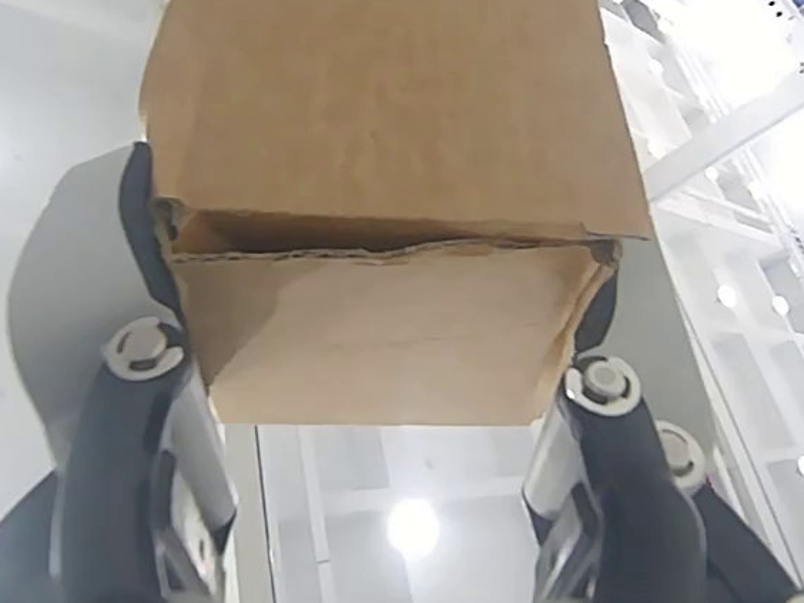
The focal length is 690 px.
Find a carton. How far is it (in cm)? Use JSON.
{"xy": [385, 97], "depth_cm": 10.7}
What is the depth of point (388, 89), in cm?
10.8
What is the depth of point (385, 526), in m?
6.956
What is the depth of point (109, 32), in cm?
726.4
